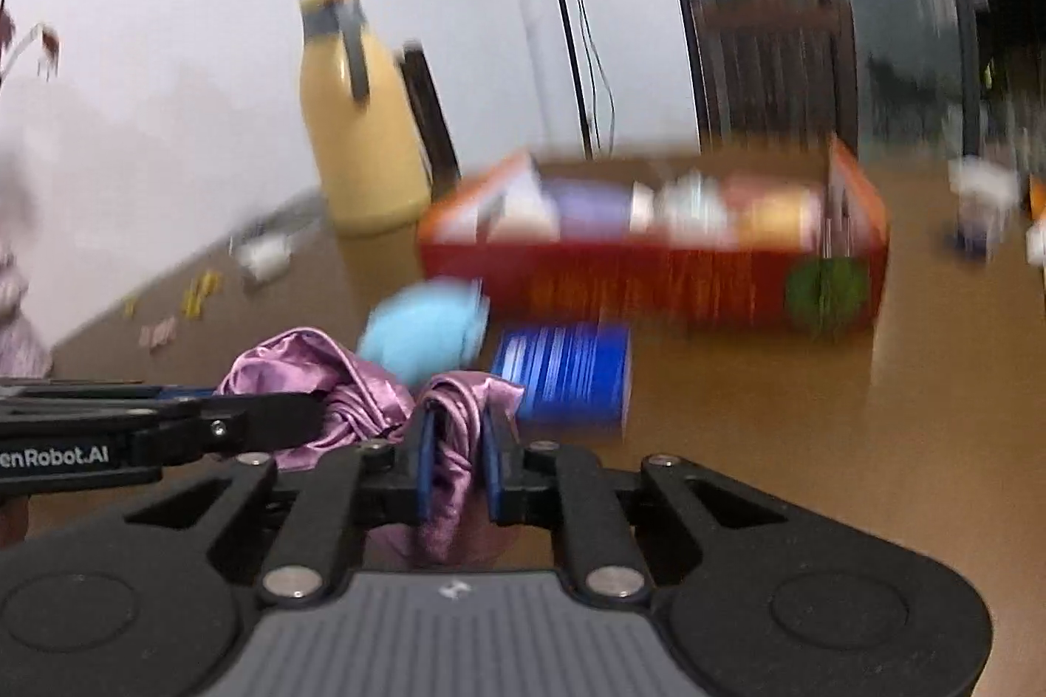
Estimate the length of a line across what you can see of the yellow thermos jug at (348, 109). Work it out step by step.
True span: about 13.3 cm
Edges: (305, 121), (407, 95)
Span in pixels = sqrt((407 - 305)^2 + (121 - 95)^2) = 105 px
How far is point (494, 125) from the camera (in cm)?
171.9
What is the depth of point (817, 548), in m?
0.055
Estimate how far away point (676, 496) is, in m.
0.076
